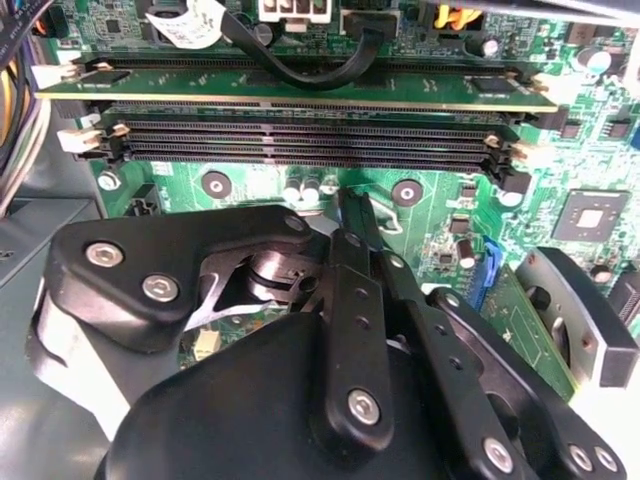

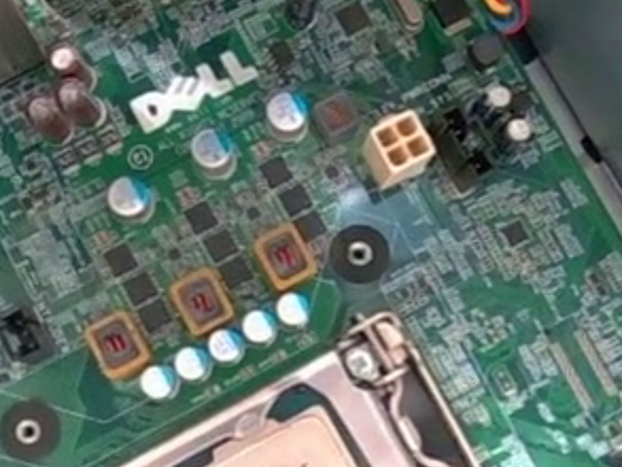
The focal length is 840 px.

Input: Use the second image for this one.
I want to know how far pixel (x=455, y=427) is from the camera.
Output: 16.3 cm
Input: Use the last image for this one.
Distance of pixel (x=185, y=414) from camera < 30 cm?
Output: yes
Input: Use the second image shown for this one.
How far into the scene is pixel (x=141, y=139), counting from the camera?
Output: 17.5 cm
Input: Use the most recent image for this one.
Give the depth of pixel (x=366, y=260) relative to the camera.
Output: 17.3 cm
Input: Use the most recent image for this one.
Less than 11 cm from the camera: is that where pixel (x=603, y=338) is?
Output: no
